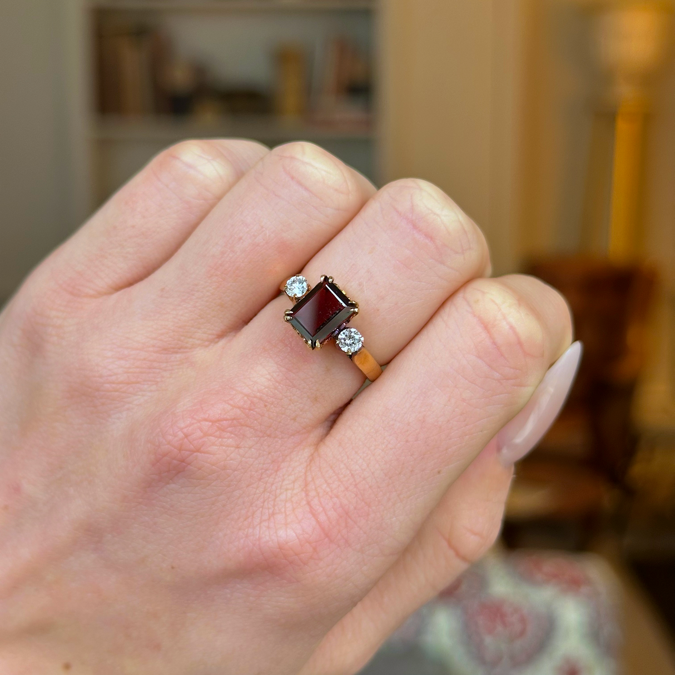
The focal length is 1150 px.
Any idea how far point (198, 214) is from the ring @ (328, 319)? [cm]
3.2 centimeters
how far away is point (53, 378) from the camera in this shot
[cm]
18.3 centimeters
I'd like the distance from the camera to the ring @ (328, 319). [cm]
16.1 centimeters
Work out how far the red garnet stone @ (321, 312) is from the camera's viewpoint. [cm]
16.0 centimeters
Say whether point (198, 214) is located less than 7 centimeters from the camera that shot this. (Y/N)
N
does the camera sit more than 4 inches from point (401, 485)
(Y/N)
Y
